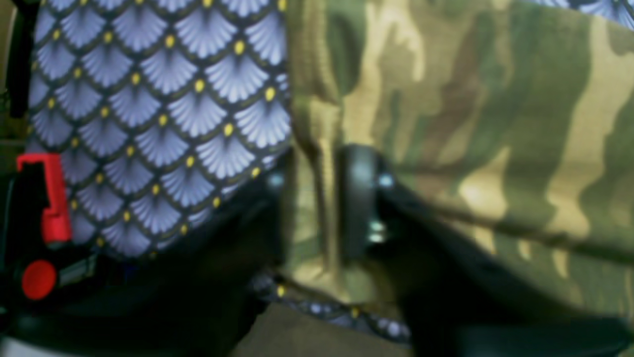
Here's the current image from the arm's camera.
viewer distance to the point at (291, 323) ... 38 inches
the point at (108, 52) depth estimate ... 6 inches
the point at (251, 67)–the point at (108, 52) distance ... 3 inches
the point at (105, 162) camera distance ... 6 inches
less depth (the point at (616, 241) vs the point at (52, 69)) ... the point at (616, 241)
